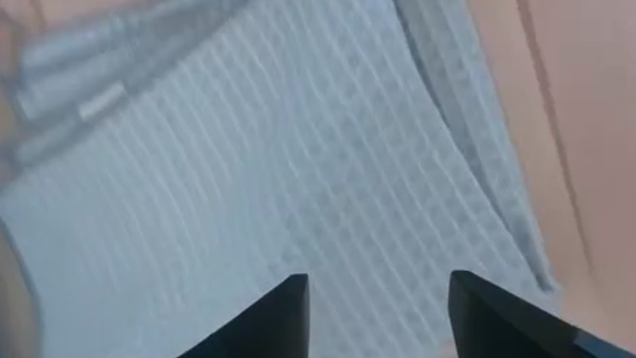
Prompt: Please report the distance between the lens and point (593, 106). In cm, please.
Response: Maybe 16.4 cm.

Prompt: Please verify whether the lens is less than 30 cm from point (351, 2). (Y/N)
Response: Y

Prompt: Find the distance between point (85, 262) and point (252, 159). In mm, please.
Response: Somewhere around 96 mm.

